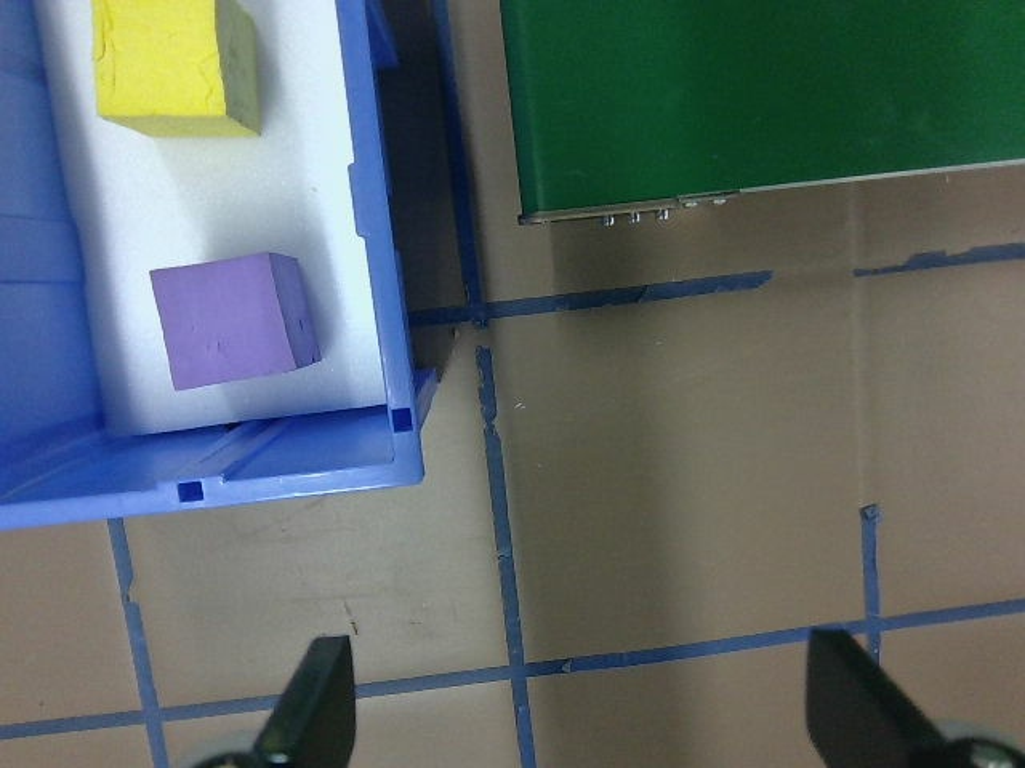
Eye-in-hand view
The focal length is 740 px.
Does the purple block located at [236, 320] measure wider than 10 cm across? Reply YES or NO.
NO.
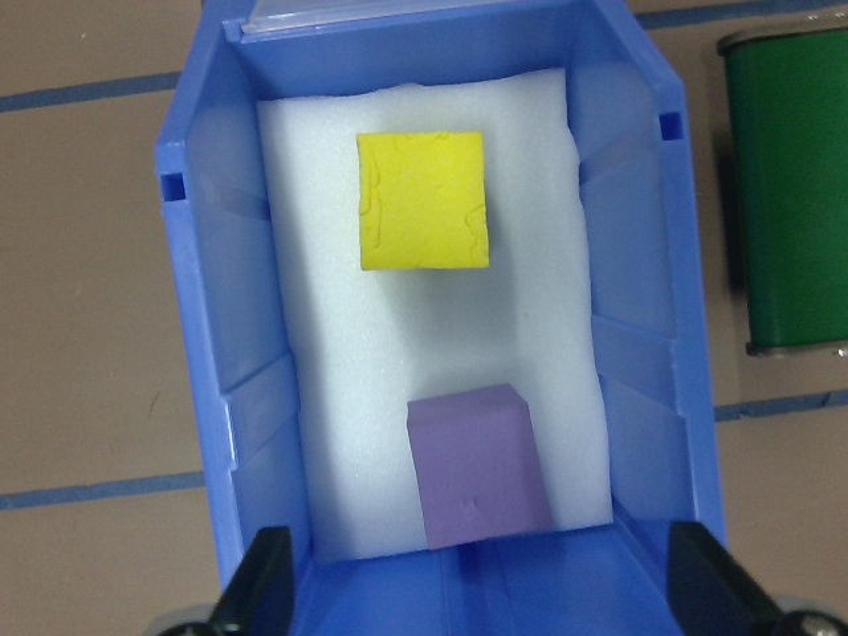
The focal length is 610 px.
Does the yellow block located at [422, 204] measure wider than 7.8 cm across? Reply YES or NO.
NO.
